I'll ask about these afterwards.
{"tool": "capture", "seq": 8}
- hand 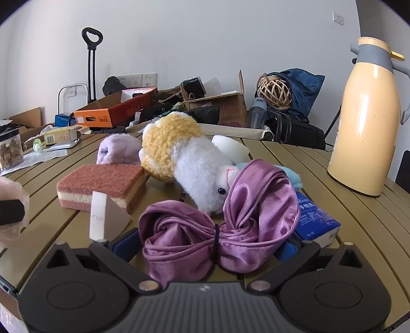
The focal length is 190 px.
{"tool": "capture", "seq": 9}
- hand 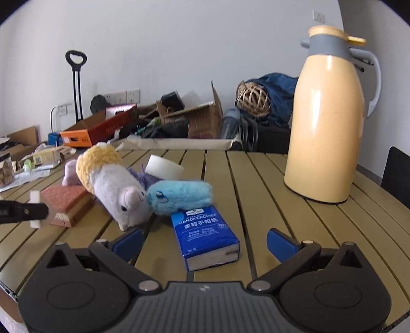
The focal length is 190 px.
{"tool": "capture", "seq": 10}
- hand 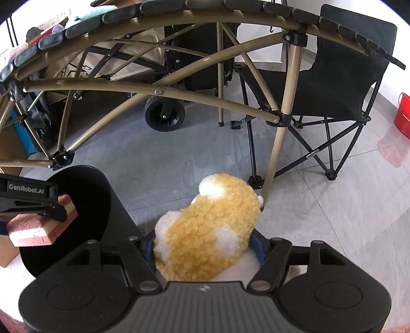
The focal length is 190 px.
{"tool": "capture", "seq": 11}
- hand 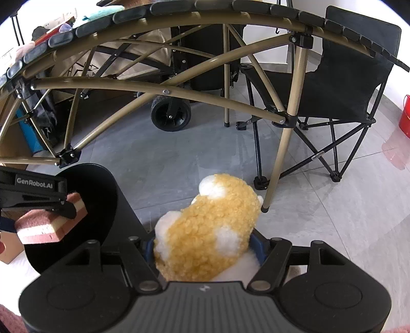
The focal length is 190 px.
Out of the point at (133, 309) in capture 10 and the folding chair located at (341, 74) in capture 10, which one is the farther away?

folding chair located at (341, 74) in capture 10

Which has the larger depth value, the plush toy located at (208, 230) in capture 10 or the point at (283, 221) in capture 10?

point at (283, 221) in capture 10

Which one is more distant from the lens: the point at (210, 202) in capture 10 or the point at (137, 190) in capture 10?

point at (137, 190) in capture 10

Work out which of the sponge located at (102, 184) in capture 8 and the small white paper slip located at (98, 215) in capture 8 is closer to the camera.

small white paper slip

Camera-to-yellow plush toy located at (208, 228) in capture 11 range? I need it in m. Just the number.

0.100

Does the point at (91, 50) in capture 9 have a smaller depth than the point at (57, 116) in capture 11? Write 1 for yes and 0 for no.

0

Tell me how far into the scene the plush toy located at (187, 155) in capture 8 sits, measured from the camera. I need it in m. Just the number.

0.169

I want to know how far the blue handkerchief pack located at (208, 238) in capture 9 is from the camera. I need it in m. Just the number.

0.172

